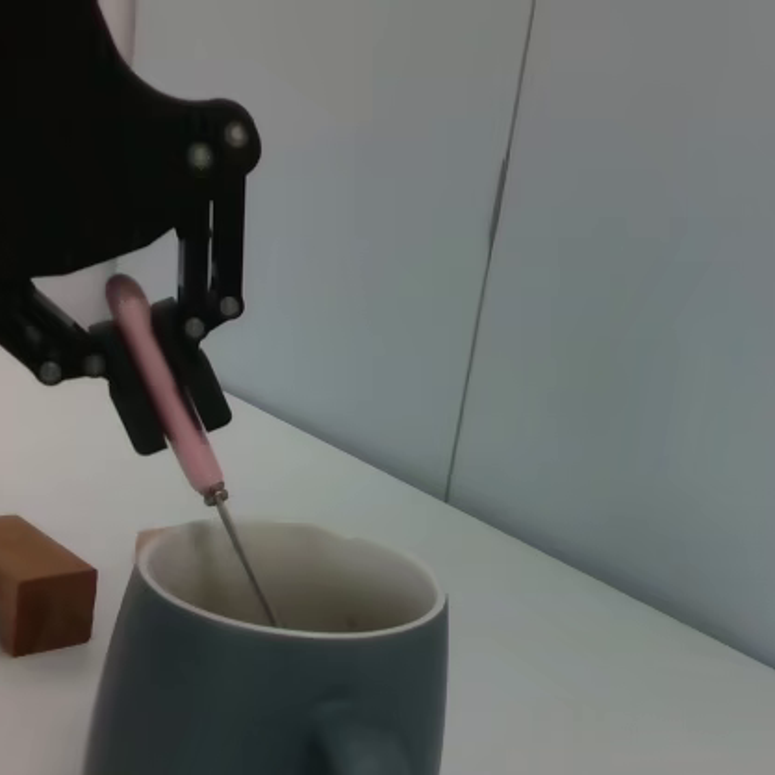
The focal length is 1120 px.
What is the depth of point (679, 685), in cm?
48.5
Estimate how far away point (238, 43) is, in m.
0.787
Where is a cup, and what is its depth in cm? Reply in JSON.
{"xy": [260, 724], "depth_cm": 25.6}
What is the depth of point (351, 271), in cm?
72.7
